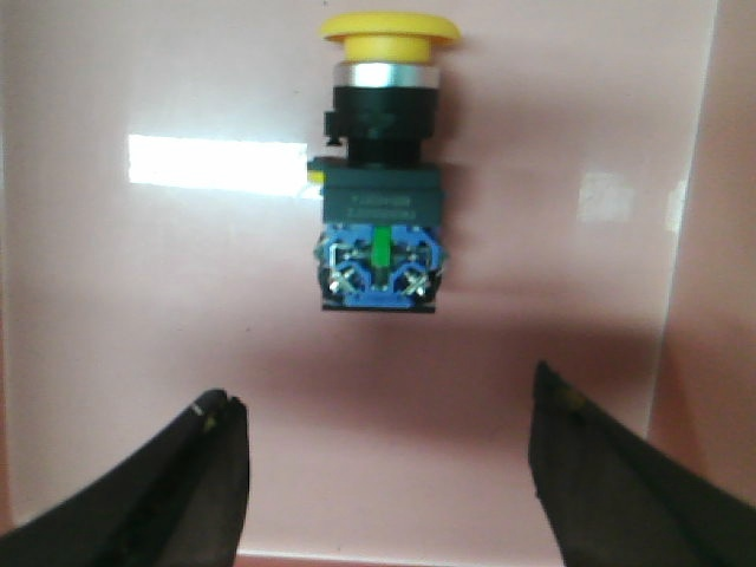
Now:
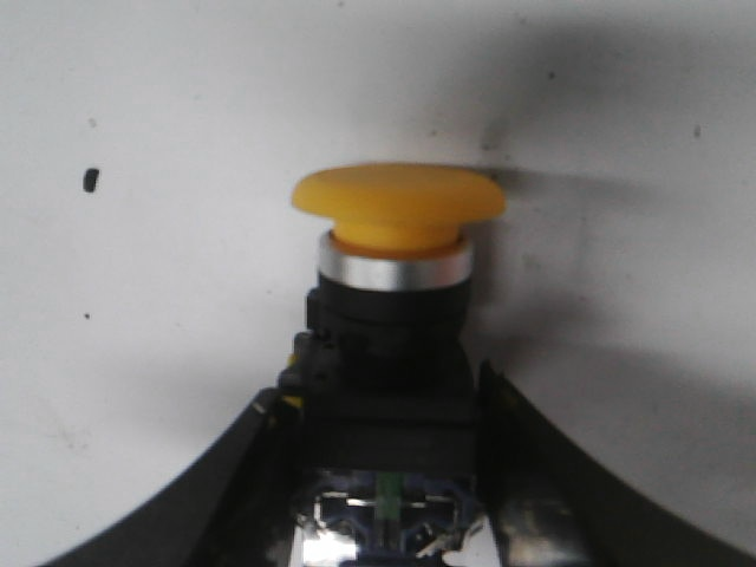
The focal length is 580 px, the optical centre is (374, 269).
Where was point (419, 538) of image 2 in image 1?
moved
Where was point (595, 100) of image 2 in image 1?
out of view
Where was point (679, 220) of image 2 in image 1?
out of view
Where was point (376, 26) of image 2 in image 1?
out of view
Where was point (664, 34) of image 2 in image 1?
out of view
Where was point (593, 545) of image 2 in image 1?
on the gripper
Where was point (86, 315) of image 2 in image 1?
out of view
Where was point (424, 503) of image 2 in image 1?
moved
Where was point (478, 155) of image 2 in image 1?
out of view
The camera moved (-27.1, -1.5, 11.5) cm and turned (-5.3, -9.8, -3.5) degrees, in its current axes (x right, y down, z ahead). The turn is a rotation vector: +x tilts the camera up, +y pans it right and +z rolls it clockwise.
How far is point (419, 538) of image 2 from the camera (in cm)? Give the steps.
Same point in image 1: it moved, so can't triangulate
Depth by eye ≈ 10.5 cm
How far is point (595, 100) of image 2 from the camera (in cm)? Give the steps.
Same point in image 1: out of view, so can't triangulate
Depth by eye ≈ 12.1 cm
